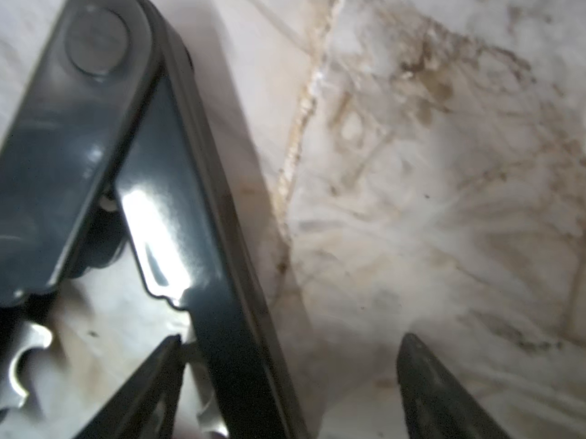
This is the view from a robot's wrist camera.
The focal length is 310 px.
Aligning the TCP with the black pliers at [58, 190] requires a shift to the left.
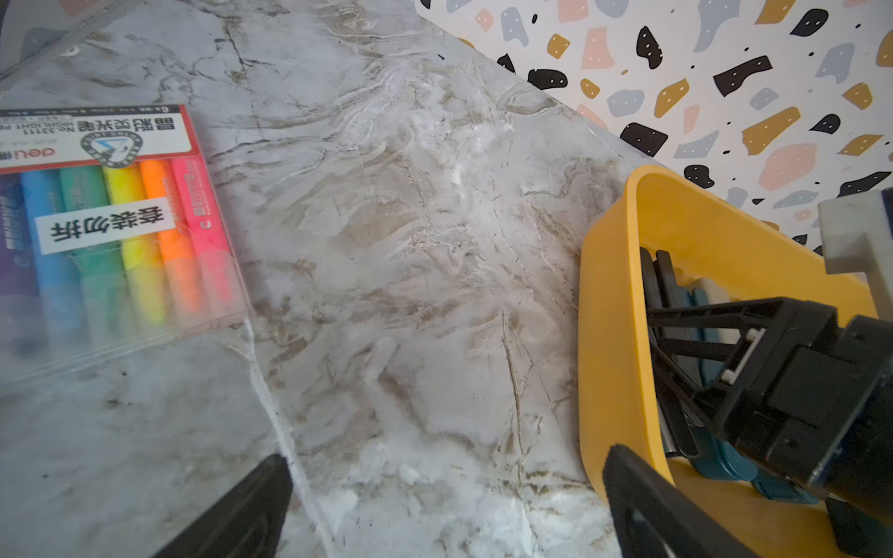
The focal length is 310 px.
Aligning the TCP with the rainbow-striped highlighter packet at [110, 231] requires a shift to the left.
